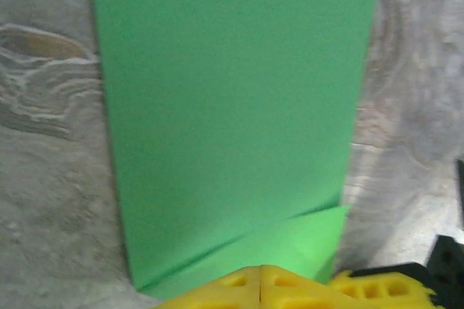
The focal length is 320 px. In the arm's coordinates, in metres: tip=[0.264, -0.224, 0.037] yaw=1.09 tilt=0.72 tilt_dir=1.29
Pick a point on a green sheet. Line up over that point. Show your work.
Green sheet: pixel (231, 64)
Going straight down, the gripper lands at: (209, 247)
Error right in the picture ≈ 0.010 m
Error up in the picture ≈ 0.061 m
Picture right, in the arm's axes = (cos(yaw), sin(yaw)) = (cos(1.09), sin(1.09)) = (0.462, 0.887)
Picture up, in the arm's axes = (-sin(yaw), cos(yaw)) = (-0.887, 0.462)
Move = error right × picture right + error up × picture up = 0.010 × (0.462, 0.887) + 0.061 × (-0.887, 0.462) = (-0.049, 0.037) m
Goal = tip + move = (0.264, -0.224) + (-0.049, 0.037) = (0.215, -0.187) m
Length of the move = √((-0.049)² + 0.037²) = 0.061 m
Already lined up (within 0.02 m)? 0.061 ≥ 0.02, so no
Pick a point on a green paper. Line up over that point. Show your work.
Green paper: pixel (299, 244)
Going straight down, the gripper lands at: (209, 247)
Error right in the picture ≈ 0.048 m
Error up in the picture ≈ -0.019 m
Picture right, in the arm's axes = (cos(yaw), sin(yaw)) = (cos(1.09), sin(1.09)) = (0.462, 0.887)
Picture up, in the arm's axes = (-sin(yaw), cos(yaw)) = (-0.887, 0.462)
Move = error right × picture right + error up × picture up = 0.048 × (0.462, 0.887) + (-0.019) × (-0.887, 0.462) = (0.039, 0.034) m
Goal = tip + move = (0.264, -0.224) + (0.039, 0.034) = (0.303, -0.190) m
Length of the move = √(0.039² + 0.034²) = 0.052 m
Already lined up (within 0.02 m)? 0.052 ≥ 0.02, so no
